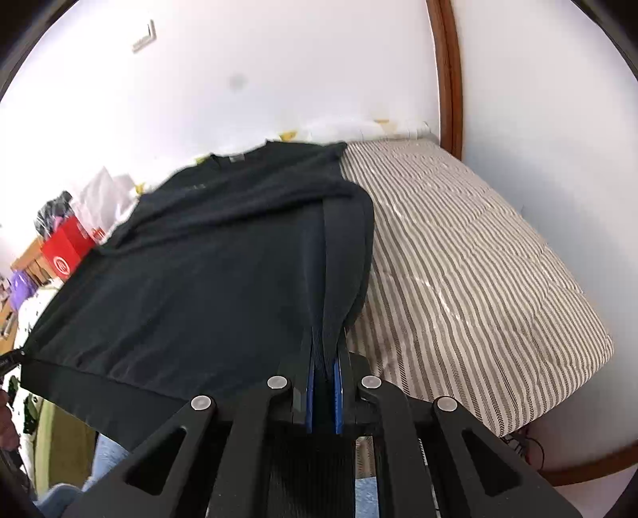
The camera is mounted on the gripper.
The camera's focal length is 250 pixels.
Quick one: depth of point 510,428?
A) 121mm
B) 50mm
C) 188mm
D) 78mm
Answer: A
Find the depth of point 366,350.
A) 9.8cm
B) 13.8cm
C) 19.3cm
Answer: C
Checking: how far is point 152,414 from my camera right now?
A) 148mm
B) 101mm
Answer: A
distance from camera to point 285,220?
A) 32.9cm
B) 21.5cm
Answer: A
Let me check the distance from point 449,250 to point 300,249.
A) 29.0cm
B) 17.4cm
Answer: B
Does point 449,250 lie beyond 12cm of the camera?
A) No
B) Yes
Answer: B
